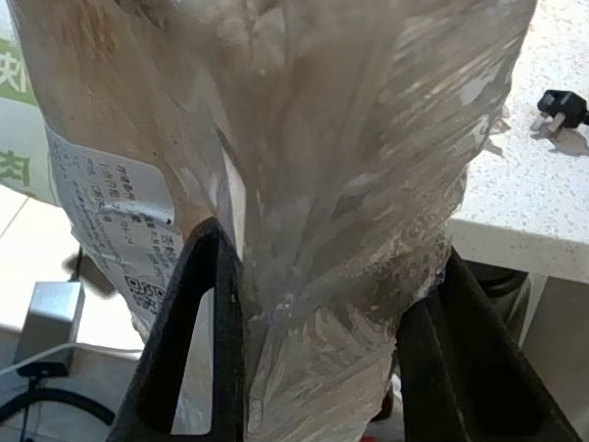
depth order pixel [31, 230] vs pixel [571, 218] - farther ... pixel [31, 230]
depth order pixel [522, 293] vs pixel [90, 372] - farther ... pixel [90, 372]
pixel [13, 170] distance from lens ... 15 inches
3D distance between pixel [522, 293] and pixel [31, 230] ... 42 inches
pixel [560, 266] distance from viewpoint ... 18 inches
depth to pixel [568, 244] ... 18 inches
